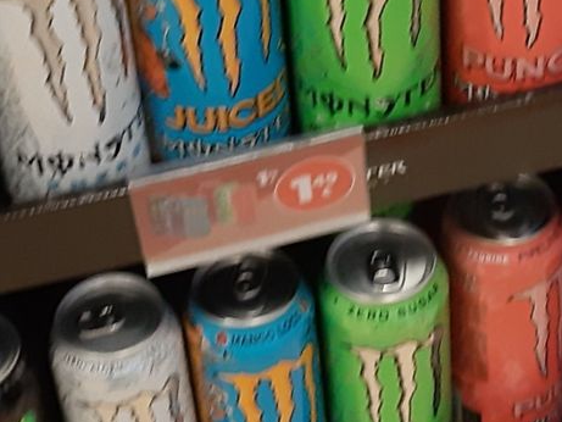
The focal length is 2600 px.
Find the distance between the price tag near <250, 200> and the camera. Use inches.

40.8 in.

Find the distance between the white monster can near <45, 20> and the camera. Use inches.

37.7 in.

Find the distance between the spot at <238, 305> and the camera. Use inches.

43.9 in.

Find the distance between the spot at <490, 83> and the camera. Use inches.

41.5 in.

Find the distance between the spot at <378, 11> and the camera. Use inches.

39.5 in.

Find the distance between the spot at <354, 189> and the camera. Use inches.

41.0 in.

